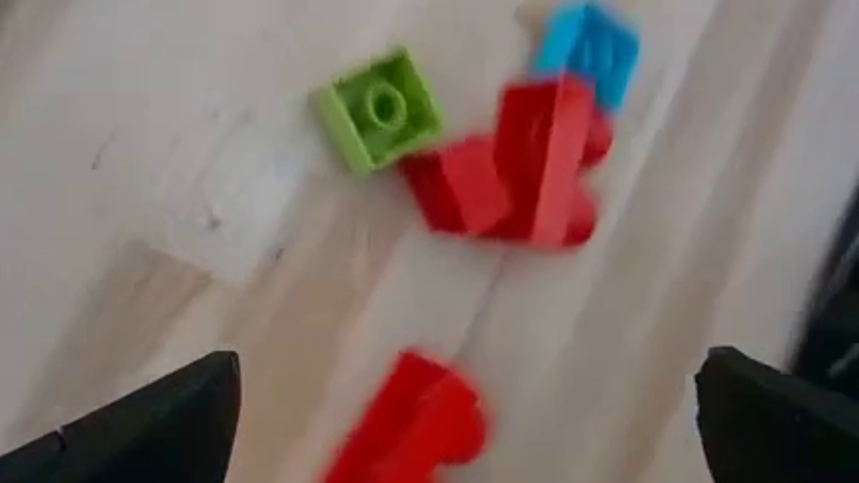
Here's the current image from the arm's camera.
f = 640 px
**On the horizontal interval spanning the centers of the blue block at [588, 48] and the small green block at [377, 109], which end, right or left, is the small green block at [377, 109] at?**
left

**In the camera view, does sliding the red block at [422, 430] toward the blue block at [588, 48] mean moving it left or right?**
right

